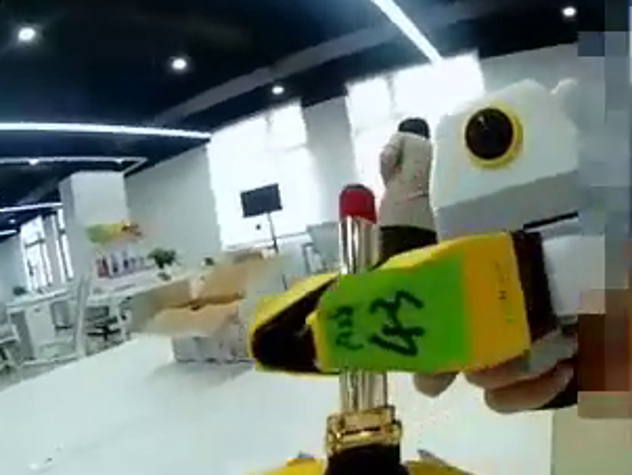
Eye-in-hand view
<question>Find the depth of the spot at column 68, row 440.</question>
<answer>55.5 centimeters</answer>
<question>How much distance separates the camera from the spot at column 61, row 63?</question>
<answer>330.8 centimeters</answer>
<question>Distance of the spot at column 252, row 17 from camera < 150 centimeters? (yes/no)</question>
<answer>No</answer>
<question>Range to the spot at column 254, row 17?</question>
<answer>360.9 centimeters</answer>
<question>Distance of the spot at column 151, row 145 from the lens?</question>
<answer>620.9 centimeters</answer>
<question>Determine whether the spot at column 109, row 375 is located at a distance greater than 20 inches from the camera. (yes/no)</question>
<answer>Yes</answer>
